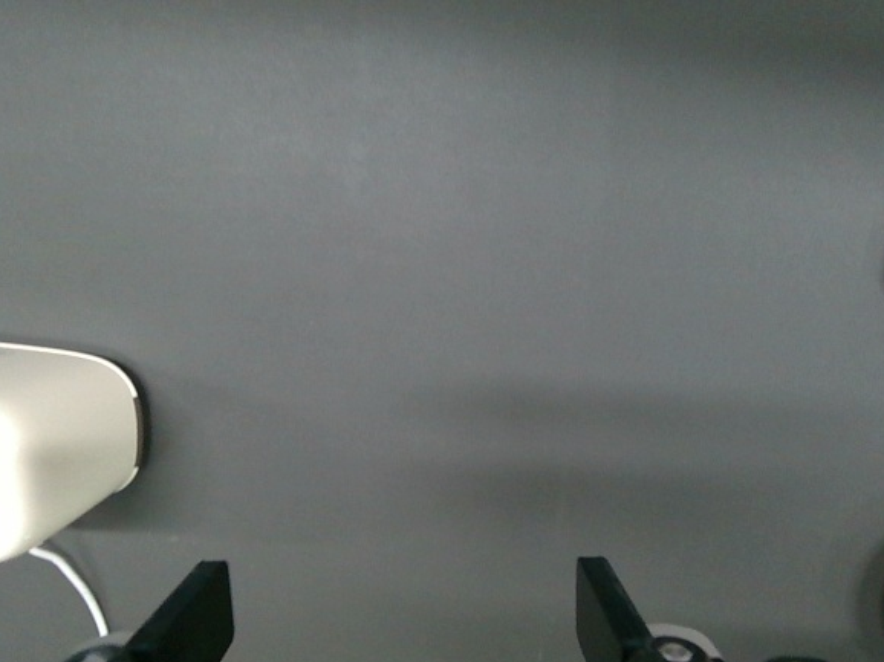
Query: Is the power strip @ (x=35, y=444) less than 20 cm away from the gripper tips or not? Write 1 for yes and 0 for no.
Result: 0
